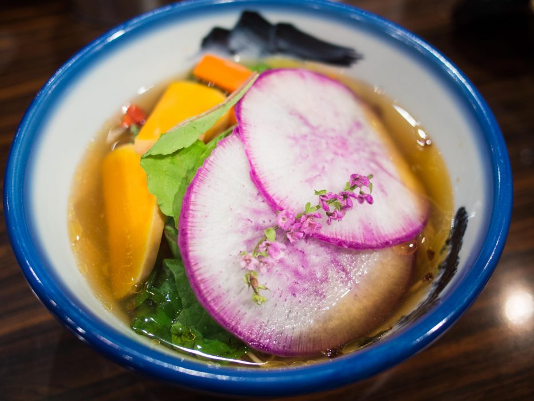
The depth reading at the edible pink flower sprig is 21.5 cm.
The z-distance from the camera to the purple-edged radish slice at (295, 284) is 21.8 cm.
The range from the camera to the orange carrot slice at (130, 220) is 24.2 cm.
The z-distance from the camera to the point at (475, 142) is 24.2 cm.
